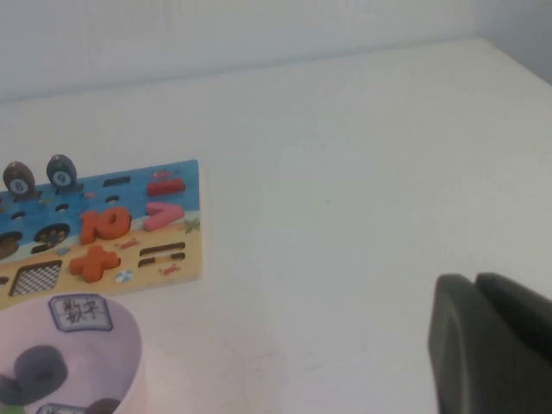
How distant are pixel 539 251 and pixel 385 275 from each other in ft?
0.330

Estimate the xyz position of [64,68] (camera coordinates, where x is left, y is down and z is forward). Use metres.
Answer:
(0.275, -0.194, 0.706)

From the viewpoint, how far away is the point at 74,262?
1.277 feet

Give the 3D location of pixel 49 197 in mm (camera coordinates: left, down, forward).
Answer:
(201, -14, 482)

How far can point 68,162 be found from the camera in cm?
47.1

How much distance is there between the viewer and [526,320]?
9.3 cm

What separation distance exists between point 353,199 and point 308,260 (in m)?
0.081

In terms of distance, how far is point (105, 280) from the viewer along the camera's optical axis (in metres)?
0.372

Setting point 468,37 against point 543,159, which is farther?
point 468,37

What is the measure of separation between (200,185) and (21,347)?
0.701 ft

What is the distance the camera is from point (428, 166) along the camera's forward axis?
449 mm

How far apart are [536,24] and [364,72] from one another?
26.4cm

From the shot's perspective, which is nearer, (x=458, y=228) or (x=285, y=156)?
(x=458, y=228)

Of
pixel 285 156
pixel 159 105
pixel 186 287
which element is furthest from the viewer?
pixel 159 105

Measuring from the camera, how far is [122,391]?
0.292 meters

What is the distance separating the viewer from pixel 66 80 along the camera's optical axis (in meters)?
0.715

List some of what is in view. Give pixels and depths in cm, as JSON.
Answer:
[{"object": "pink bowl", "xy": [130, 337], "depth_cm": 28.8}]

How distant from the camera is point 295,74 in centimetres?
67.9
